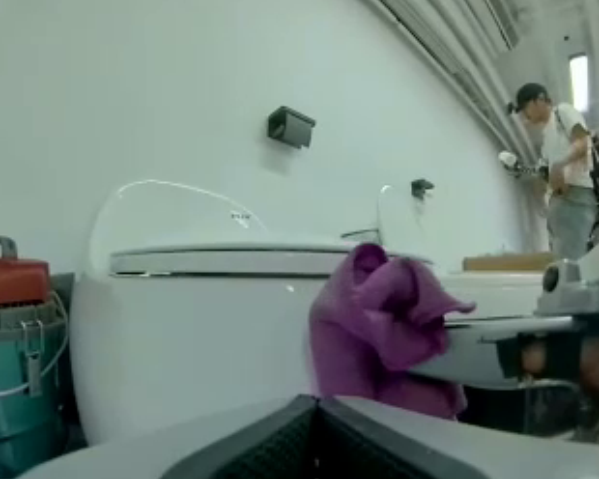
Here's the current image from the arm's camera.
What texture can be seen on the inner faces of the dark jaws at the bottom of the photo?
They have a fine, dotted or grid-like texture.
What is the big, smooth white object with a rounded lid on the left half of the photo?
A toilet
How far does the camera sit from the spot at pixel (549, 306)?
roughly 15 cm
Is the cloth seen at (375, 329) more than 30 cm from where the picture was taken? Write 1 for yes and 0 for no.
0
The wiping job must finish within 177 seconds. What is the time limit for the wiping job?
177 seconds
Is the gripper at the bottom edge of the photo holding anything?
No, nothing can be seen held between the dark jaws at the bottom edge.
